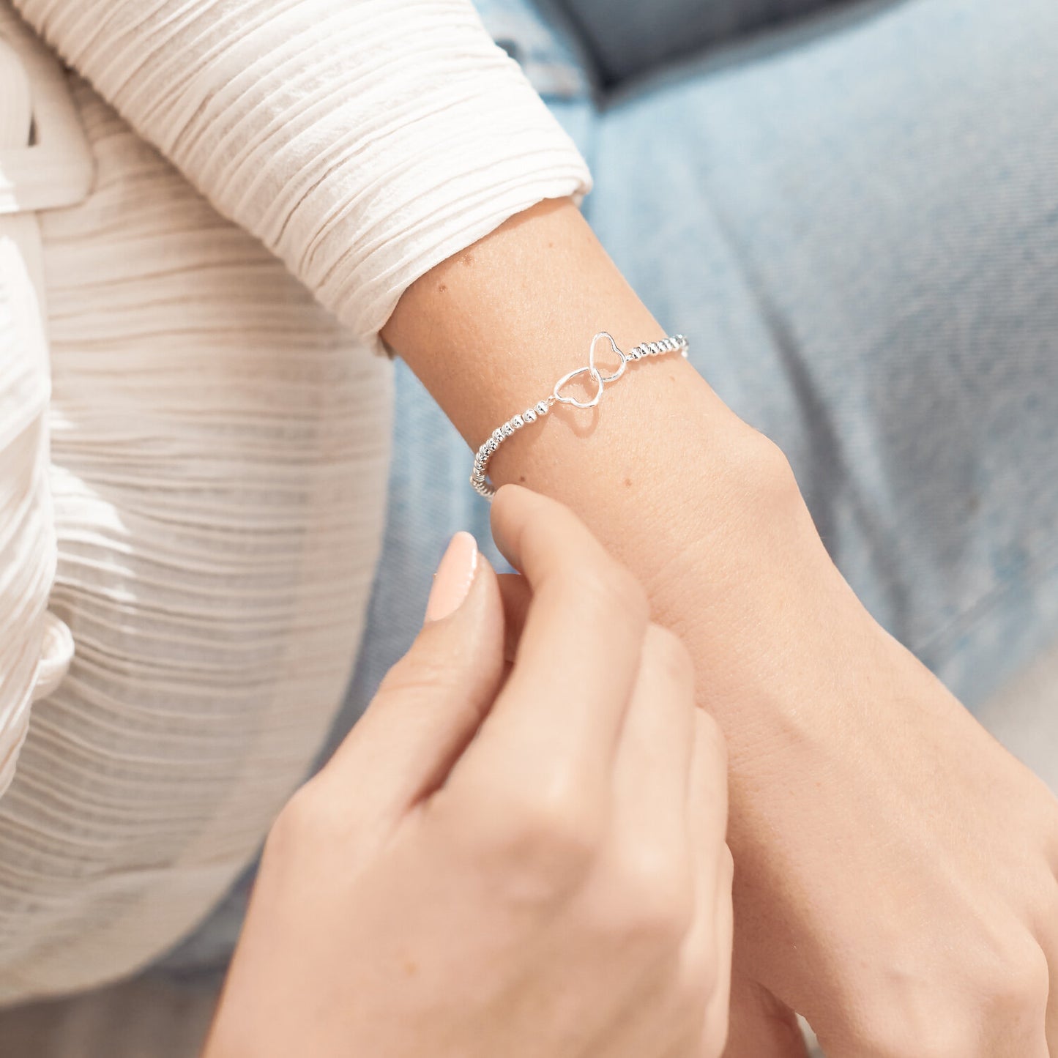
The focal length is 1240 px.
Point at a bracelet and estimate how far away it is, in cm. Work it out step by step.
Position in the image: (561, 399)
Opposite edges: (470, 477), (682, 335)
Span in the image = sqrt((682 - 470)^2 + (477 - 335)^2) = 255 px
True span: about 5.6 cm
Distance = focal length * true span / span in the image = 1240 * 5.6 / 255 = 27.2 cm
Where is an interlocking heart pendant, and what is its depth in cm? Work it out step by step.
Position in the image: (591, 375)
Opposite edges: (564, 403), (617, 347)
Span in the image = sqrt((617 - 564)^2 + (403 - 347)^2) = 77 px
True span: about 1.7 cm
Distance = focal length * true span / span in the image = 1240 * 1.7 / 77 = 27.4 cm
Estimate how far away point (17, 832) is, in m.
0.296
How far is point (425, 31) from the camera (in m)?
0.265
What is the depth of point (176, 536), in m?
0.284
